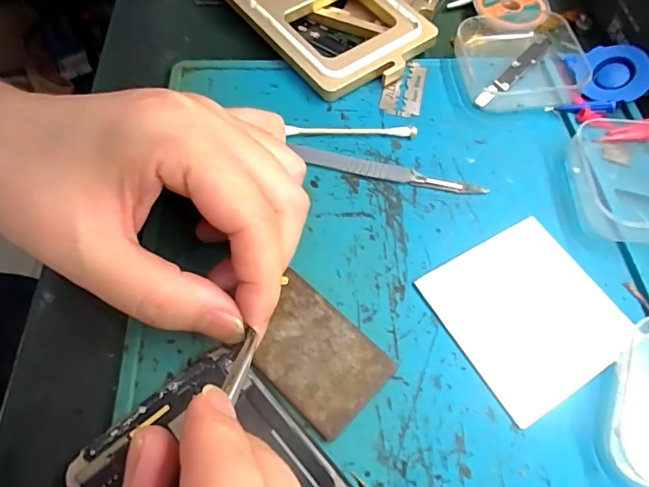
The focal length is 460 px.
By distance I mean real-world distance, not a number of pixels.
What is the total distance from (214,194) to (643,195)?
0.193 meters

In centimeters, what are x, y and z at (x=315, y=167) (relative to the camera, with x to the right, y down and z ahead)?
(-0.4, -3.6, 22.2)

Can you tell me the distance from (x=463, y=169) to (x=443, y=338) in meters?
0.088

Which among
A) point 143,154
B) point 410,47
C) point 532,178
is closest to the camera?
point 143,154

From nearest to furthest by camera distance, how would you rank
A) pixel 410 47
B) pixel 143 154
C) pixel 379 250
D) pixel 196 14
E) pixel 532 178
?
pixel 143 154 → pixel 379 250 → pixel 532 178 → pixel 410 47 → pixel 196 14

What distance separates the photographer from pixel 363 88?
0.813ft

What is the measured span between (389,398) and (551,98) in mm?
177

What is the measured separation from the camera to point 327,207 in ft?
0.692

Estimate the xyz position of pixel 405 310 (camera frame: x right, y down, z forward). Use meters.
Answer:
(0.033, 0.027, 0.185)

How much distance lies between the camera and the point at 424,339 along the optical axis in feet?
0.587

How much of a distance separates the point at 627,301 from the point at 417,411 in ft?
0.336

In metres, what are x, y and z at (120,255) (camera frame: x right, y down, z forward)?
(-0.066, 0.004, 0.155)

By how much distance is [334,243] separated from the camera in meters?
0.202

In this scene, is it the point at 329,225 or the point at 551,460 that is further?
the point at 329,225

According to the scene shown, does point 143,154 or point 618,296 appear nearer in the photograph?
point 143,154

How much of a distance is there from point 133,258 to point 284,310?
0.190 ft

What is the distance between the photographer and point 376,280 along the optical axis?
192 millimetres

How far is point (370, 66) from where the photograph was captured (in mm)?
246

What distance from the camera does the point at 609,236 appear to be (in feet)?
0.646

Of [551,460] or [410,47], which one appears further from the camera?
[410,47]

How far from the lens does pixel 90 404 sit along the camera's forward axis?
170 millimetres

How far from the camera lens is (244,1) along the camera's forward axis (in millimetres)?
269

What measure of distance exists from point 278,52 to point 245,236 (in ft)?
0.466
